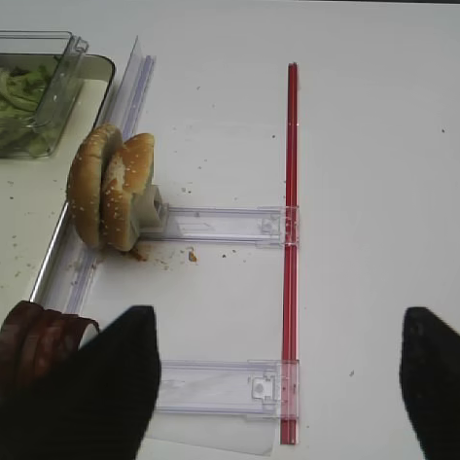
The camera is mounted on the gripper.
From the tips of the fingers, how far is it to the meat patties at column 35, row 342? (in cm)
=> 21.9
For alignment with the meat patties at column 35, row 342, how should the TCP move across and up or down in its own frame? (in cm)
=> 14.2 to the left, 9.9 down
